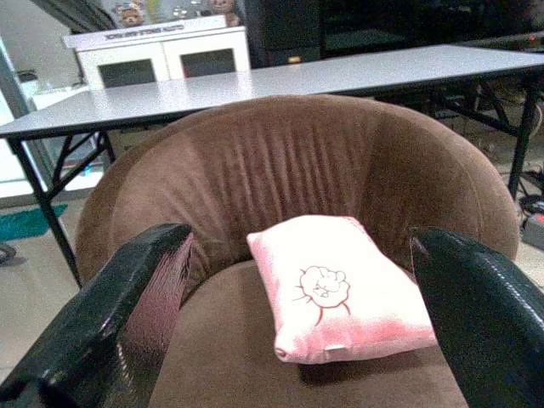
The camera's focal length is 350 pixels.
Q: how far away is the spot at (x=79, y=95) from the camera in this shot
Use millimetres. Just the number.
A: 1323
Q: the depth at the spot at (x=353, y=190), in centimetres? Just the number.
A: 79.2
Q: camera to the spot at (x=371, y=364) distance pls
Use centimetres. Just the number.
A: 53.6
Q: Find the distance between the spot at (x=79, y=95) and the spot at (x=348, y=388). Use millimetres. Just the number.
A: 1367
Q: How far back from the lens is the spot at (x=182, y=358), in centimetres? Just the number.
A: 59.0
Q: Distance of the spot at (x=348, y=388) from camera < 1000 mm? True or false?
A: True
